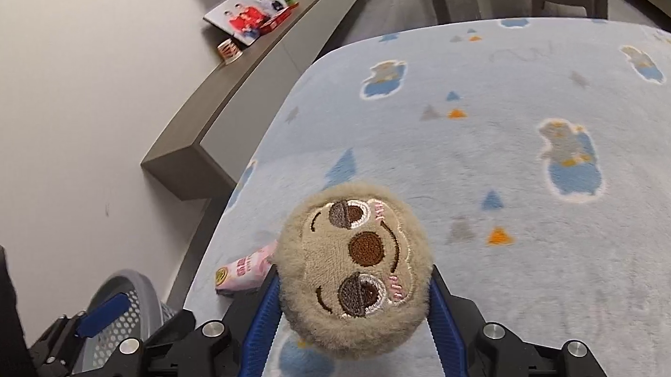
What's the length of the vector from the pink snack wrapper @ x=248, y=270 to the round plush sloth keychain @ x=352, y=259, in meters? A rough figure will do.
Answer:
about 0.14 meters
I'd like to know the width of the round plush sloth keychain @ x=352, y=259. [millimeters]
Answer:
about 58 millimeters
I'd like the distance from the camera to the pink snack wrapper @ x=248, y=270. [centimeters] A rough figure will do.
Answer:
about 22 centimeters
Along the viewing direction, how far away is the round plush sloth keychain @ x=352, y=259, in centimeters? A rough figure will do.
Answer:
about 11 centimeters
